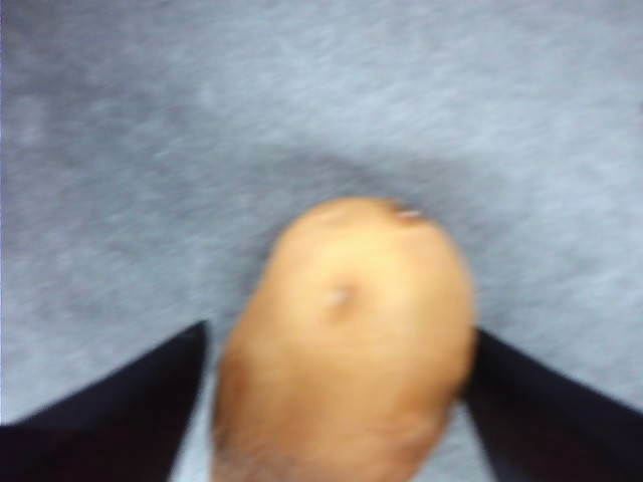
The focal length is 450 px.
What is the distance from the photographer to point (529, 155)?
5.11 inches

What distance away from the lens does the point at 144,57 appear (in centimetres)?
13.4

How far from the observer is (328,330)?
0.298ft

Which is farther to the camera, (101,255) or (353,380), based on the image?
(101,255)

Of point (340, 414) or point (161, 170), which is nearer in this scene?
point (340, 414)

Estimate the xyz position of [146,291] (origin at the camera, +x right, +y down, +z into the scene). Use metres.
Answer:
(-0.068, 0.019, 0.169)

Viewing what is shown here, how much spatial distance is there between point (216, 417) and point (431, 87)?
0.10 metres

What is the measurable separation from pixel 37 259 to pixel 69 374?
0.05 m

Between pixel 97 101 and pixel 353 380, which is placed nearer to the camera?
pixel 353 380

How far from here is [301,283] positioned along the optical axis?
3.73 inches

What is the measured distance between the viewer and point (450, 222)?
141mm

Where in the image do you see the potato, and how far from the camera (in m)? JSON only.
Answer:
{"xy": [347, 352], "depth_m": 0.089}

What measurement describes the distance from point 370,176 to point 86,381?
149 mm

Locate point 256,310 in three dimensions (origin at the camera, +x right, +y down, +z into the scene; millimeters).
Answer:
(-16, 16, 102)

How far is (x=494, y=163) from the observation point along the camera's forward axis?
0.13 m

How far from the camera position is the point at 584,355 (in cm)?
15.4

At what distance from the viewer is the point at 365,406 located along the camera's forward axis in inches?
3.48

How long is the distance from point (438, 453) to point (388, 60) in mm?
146
